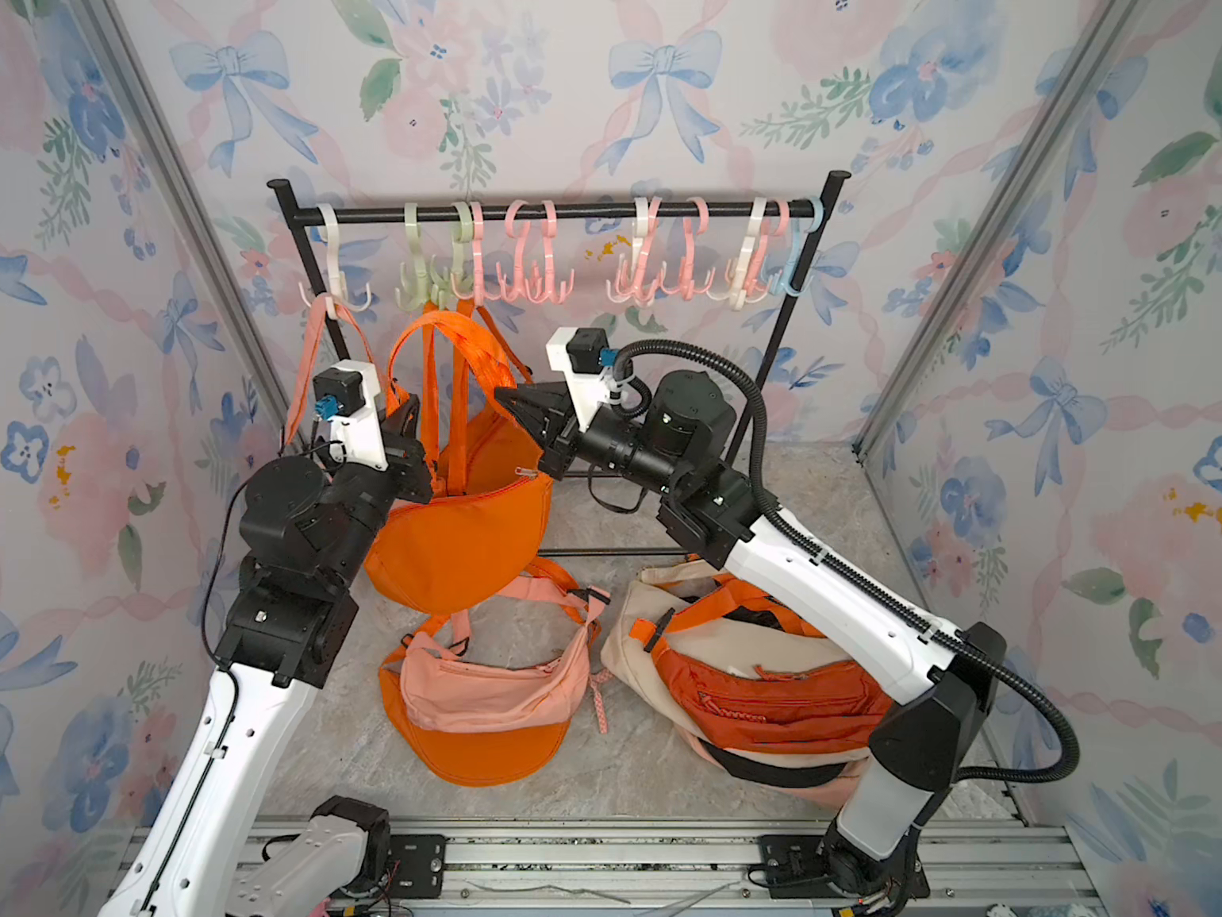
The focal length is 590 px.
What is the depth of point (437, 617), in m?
0.991
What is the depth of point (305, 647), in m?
0.439
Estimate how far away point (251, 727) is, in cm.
41.7
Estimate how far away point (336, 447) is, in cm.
53.8
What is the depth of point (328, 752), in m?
0.853
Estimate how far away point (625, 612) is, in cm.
88.2
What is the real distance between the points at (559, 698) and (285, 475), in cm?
51.2
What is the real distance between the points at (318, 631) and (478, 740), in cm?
44.8
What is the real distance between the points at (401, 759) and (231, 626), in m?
0.479
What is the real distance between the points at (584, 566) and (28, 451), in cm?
76.1
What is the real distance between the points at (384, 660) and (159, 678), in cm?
30.4
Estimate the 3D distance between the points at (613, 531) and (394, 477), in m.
0.629
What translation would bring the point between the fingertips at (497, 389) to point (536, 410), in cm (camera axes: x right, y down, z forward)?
4.1, 2.0, 1.1
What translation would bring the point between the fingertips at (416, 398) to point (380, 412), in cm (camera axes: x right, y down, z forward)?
-2.6, 2.0, -3.6
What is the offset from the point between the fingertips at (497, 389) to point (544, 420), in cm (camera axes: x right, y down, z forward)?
4.9, 3.6, -3.1
